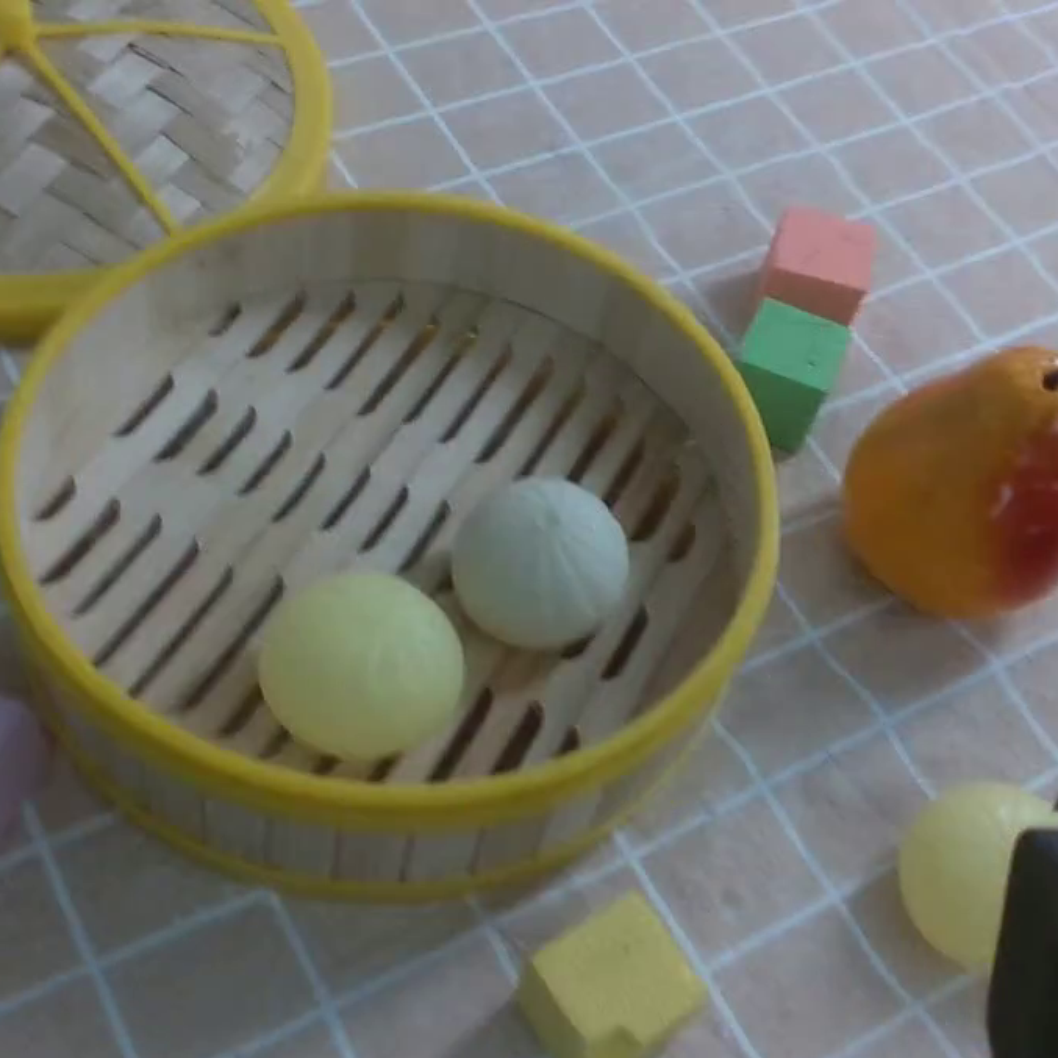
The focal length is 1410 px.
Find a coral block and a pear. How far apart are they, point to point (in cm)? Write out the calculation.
Coral block: at (827, 247), depth ≈ 51.5 cm
Pear: at (972, 471), depth ≈ 42.7 cm
Difference across the image ≈ 9.2 cm
Depth difference = 51.5 - 42.7 = 8.8 cm
Straight-line distance = √(difference across the image² + depth difference²) = √(9.2² + 8.8²) = 12.7 cm
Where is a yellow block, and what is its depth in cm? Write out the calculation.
Location: (611, 990)
Opposite edges: (540, 1040), (678, 948)
Size in the image = √((678 - 540)² + (1040 - 948)²) = 166 px
True size ≈ 4.5 cm
Depth = focal length · true size / size in the image = 1410 · 4.5 / 166 = 38.2 cm
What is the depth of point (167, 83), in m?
0.516
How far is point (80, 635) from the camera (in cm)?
39.1
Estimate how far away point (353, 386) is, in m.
0.459
